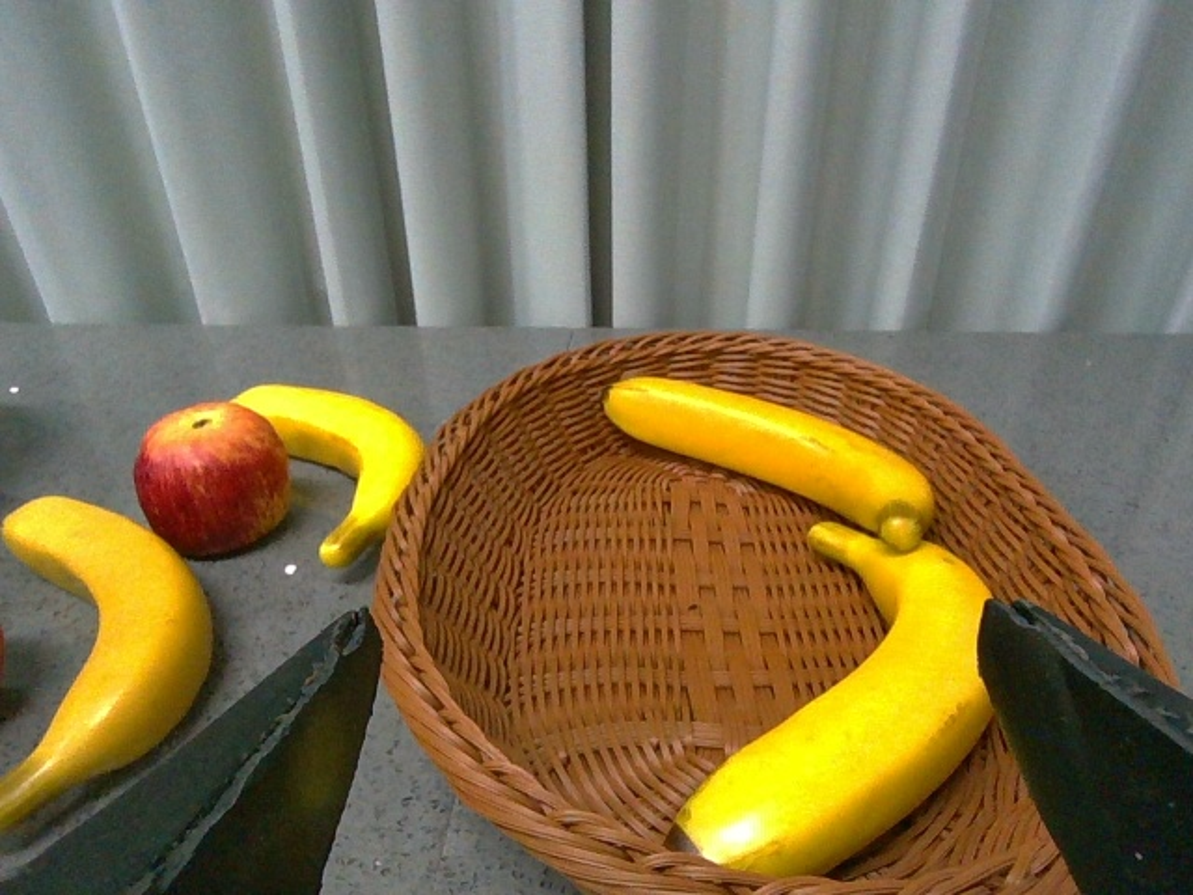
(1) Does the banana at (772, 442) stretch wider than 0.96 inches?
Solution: yes
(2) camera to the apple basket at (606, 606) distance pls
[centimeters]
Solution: about 32.0 centimeters
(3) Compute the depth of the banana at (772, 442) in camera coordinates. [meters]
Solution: about 0.373 meters
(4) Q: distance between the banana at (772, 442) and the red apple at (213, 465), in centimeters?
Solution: about 26.9 centimeters
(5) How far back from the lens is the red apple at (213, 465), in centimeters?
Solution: about 34.5 centimeters
